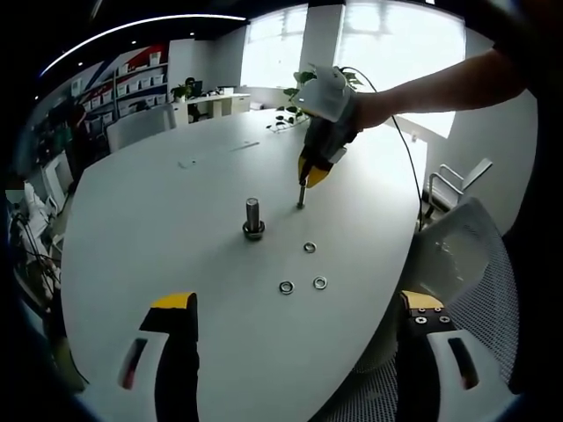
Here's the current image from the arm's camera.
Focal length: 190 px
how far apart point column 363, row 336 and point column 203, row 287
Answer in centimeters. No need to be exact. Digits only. 22
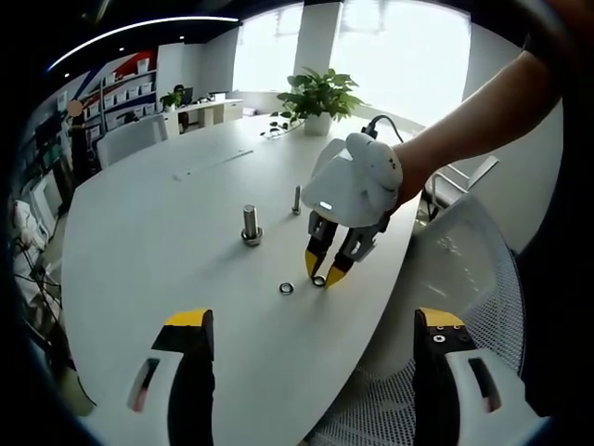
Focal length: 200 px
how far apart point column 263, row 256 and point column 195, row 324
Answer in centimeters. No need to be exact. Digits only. 21
